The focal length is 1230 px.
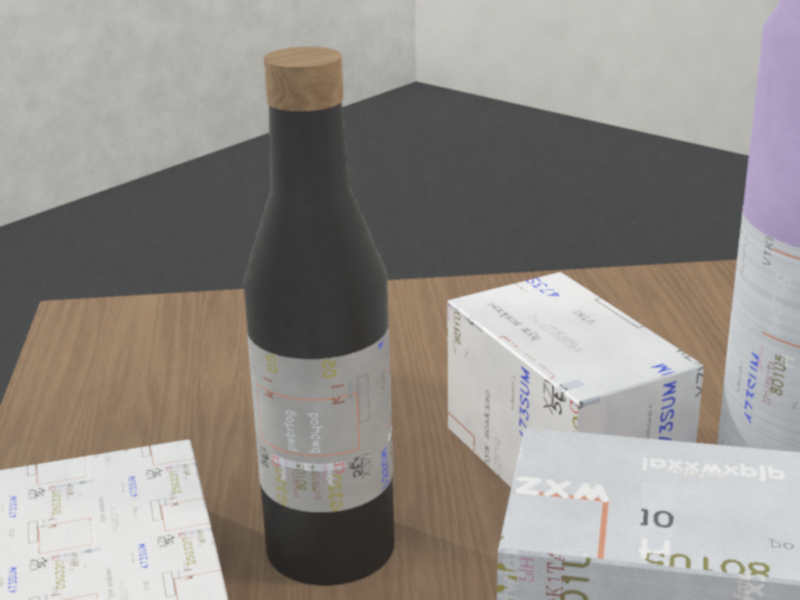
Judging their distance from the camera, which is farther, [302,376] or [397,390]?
[397,390]

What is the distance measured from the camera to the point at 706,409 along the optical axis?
673 millimetres

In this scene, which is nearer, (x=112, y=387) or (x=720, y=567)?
(x=720, y=567)

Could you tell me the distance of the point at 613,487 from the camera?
326 millimetres

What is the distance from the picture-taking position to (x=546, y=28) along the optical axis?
3.495m

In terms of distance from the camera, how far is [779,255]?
494 mm

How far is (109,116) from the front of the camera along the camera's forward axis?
303.5cm

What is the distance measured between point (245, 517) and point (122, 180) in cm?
263.6

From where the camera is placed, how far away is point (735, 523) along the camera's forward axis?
1.020 feet

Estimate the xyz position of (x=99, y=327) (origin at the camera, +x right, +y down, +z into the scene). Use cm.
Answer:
(-19.0, 1.7, 77.6)

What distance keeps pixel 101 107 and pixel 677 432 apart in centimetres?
263.9

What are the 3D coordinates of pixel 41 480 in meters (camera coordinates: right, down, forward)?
(-0.162, 0.082, 0.556)

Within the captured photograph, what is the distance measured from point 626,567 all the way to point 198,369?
1.515 feet

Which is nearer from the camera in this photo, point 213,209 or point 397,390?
point 397,390

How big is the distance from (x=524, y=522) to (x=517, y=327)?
290 mm

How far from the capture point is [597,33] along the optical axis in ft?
11.118

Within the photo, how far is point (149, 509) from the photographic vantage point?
0.534 metres

